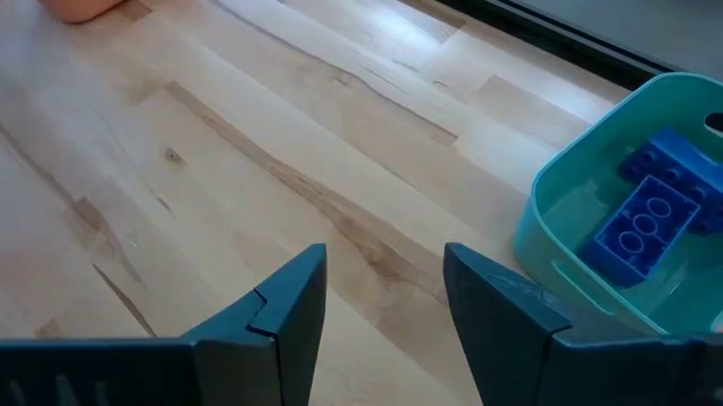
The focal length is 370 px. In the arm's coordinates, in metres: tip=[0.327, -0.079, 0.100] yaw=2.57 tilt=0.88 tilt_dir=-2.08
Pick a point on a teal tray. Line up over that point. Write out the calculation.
Teal tray: at (673, 303)
Going straight down, the gripper lands at: (393, 331)
Offset right in the image ≈ 0.158 m
Offset up in the image ≈ 0.013 m
Image right, in the arm's axes = (cos(yaw), sin(yaw)) = (cos(2.57), sin(2.57)) = (-0.841, 0.541)
Image up, in the arm's axes = (-sin(yaw), cos(yaw)) = (-0.541, -0.841)
Move = offset right · image right + offset up · image up = 0.158 · (-0.841, 0.541) + 0.013 · (-0.541, -0.841) = (-0.140, 0.075) m
Goal = tip + move = (0.327, -0.079) + (-0.140, 0.075) = (0.187, -0.004) m
Distance to move = √((-0.140)² + 0.075²) = 0.159 m
Lined up before moving (within 0.02 m)? 0.159 ≥ 0.02, so no
